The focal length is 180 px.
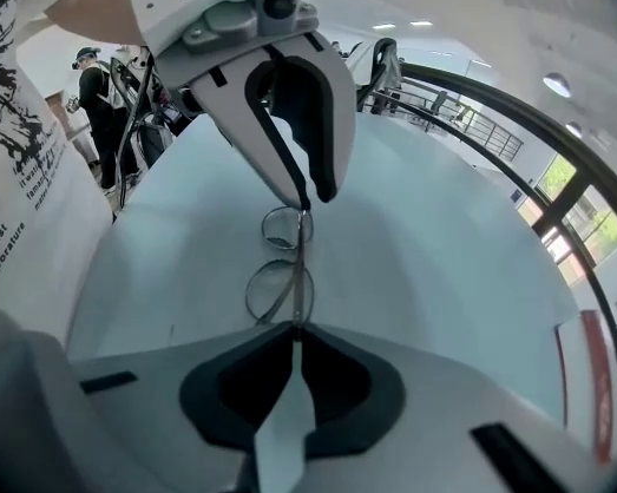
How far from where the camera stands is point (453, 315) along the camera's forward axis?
135 mm

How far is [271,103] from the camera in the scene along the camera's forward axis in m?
0.104

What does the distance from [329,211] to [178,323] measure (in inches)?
7.22

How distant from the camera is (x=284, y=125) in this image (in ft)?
1.285

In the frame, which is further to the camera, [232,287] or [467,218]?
[467,218]

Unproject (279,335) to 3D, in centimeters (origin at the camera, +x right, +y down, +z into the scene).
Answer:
(-1.7, 5.1, 9.6)

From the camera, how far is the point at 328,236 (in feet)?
0.589

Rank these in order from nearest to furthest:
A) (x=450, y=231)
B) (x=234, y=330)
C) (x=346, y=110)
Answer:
(x=346, y=110) < (x=234, y=330) < (x=450, y=231)

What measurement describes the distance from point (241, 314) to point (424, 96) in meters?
5.879

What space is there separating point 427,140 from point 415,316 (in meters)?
0.594

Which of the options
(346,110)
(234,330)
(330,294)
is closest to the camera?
(346,110)

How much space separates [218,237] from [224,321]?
8.4 centimetres

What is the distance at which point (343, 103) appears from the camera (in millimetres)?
90

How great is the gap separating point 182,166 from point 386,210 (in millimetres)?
326

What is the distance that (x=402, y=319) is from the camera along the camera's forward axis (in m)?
0.132

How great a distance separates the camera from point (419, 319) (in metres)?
0.132

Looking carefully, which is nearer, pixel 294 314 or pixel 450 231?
pixel 294 314

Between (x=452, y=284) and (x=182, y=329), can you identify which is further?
(x=452, y=284)

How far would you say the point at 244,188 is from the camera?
217 mm

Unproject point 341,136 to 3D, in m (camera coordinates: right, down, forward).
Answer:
(0.021, -0.068, 0.097)

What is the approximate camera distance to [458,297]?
0.146 m

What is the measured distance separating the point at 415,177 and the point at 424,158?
133mm

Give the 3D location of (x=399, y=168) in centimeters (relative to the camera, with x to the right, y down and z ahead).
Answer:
(17.3, -14.7, 29.8)
